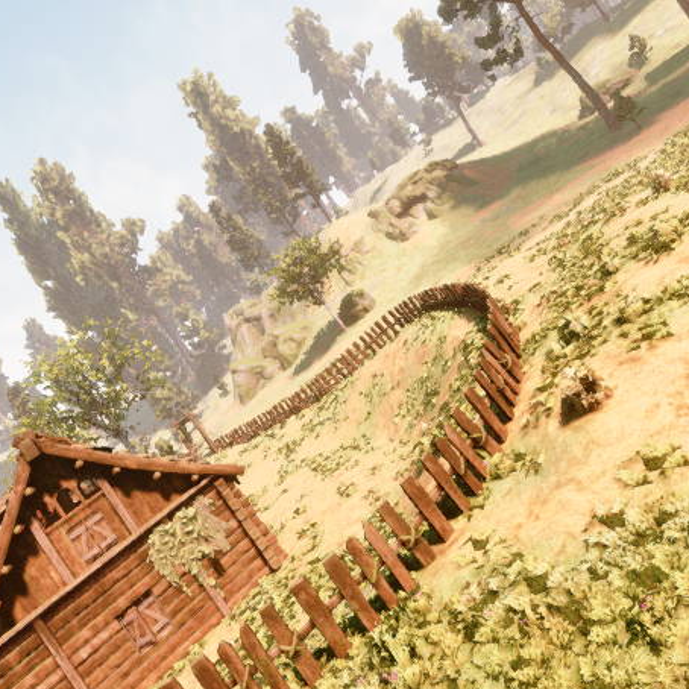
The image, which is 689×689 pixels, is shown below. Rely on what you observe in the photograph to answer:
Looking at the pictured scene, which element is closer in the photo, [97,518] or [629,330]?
[629,330]

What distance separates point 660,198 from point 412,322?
11541 millimetres

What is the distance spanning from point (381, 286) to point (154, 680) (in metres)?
42.5

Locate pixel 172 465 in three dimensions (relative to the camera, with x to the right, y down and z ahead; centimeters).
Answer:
(-547, 376, 1509)

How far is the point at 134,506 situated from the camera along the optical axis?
14898mm

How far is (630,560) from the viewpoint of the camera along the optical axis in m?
5.84

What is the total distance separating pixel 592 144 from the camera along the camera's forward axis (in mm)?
45005

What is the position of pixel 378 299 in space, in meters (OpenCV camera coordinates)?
(3.20, -4.62, 48.95)

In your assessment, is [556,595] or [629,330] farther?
[629,330]

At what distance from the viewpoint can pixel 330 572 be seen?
7846 mm

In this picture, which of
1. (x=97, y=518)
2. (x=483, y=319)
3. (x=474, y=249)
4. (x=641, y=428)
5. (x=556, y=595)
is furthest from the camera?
(x=474, y=249)

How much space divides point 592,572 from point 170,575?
492 inches

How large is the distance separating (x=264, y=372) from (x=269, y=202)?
29149 mm

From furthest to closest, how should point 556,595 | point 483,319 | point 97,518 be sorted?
point 483,319, point 97,518, point 556,595

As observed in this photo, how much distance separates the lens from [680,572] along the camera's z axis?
5.34 m

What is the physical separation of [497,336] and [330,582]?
25.2 ft

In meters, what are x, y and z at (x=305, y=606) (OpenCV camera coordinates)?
(-0.64, 4.02, 7.74)

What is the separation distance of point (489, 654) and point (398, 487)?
9.92m

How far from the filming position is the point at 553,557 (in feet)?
21.8

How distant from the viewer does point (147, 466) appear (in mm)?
14778

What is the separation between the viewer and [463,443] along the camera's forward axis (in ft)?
30.6

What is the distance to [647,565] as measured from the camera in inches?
225

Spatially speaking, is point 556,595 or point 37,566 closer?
point 556,595
